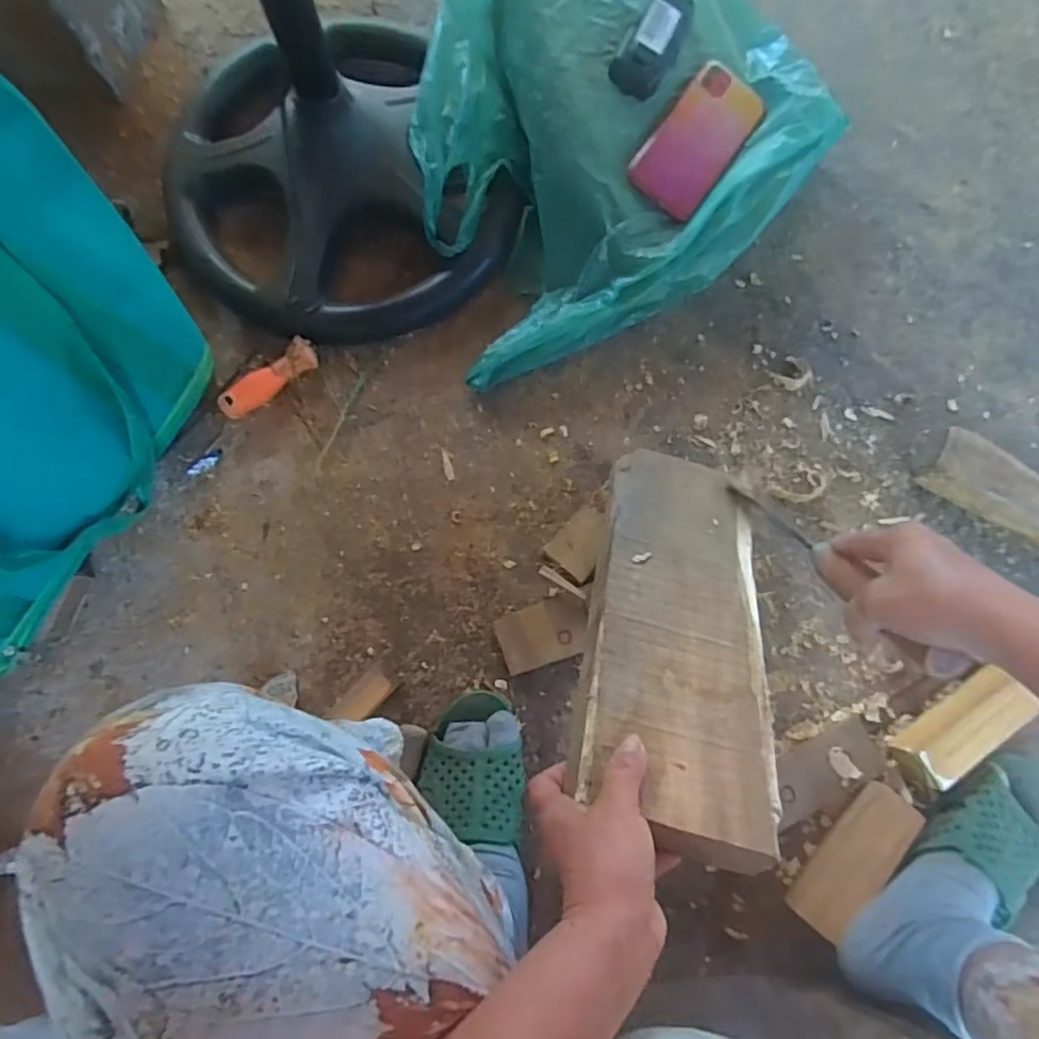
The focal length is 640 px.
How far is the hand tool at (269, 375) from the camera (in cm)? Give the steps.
Edges: (222, 413), (313, 347)
Physical span across the view ≈ 11.4 cm
Apparent span = √((313 − 222)² + (413 − 347)²) = 112 px
Depth = focal length × physical span ÷ apparent span = 640 × 11.4 ÷ 112 = 65.1 cm
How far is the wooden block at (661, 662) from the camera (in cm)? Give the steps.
Edges: (690, 462), (672, 852)
Physical span across the view ≈ 30.3 cm
Apparent span = √((690 − 672)² + (852 − 462)²) = 390 px
Depth = focal length × physical span ÷ apparent span = 640 × 30.3 ÷ 390 = 49.7 cm
